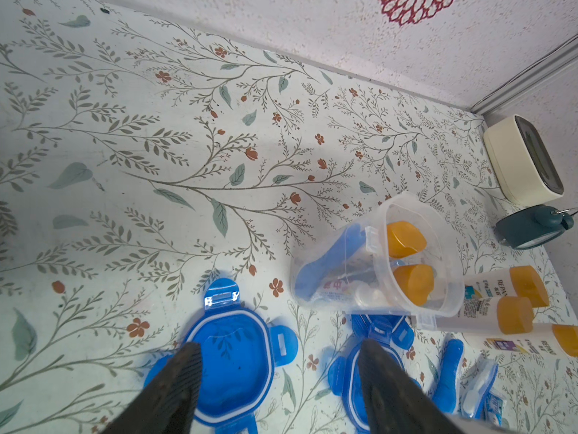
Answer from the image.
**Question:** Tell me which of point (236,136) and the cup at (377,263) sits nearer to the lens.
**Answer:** the cup at (377,263)

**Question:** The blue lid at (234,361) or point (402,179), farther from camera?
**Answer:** point (402,179)

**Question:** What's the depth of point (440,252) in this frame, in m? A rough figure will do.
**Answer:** 0.19 m

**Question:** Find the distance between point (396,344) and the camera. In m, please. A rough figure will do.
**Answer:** 0.29 m

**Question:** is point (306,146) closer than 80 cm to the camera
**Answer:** yes

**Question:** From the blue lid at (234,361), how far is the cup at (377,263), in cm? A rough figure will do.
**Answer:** 15 cm

